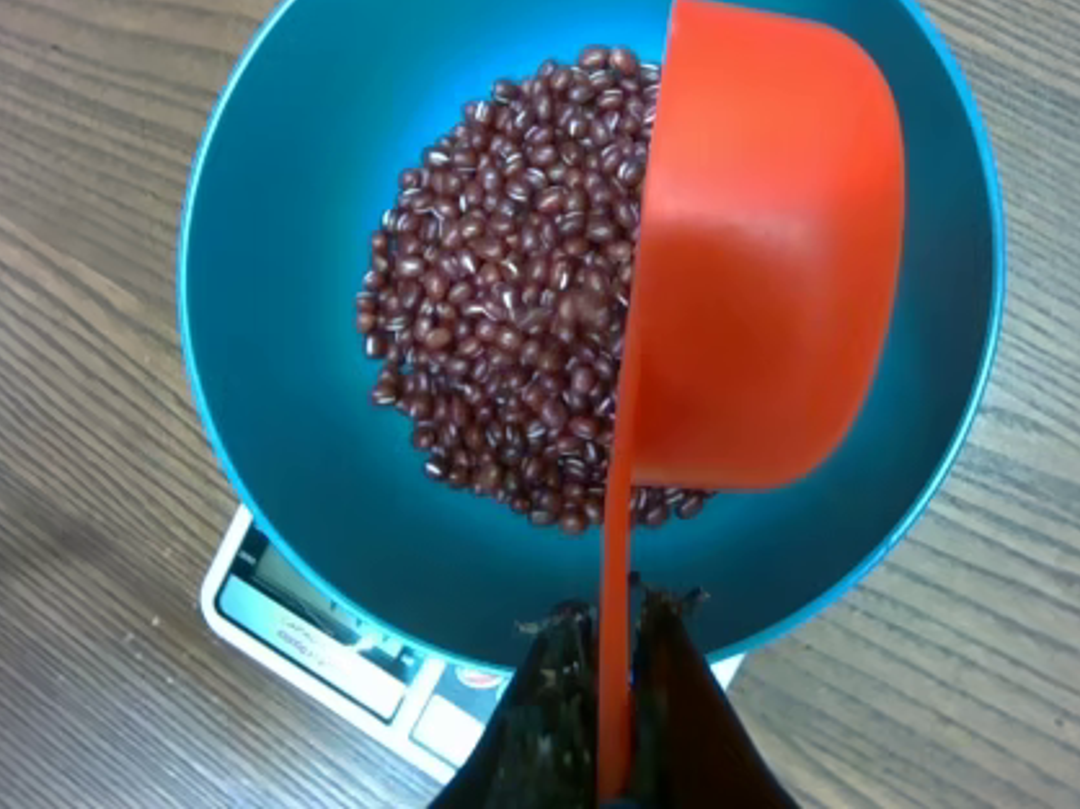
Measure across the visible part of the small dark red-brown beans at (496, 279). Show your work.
Actual size: about 10.7 cm
Edges: (470, 486), (521, 83)
Size in the image = sqrt((521 - 470)^2 + (486 - 83)^2) = 406 px
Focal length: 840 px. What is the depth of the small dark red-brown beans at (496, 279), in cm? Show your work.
Distance from the camera = focal length * actual size / size in the image = 840 * 10.7 / 406 = 22.1 cm
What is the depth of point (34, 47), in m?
0.30
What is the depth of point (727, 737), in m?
0.06
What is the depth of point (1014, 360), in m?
0.25
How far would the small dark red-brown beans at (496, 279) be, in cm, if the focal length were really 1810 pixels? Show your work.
Distance from the camera = focal length * actual size / size in the image = 1810 * 10.7 / 406 = 47.7 cm
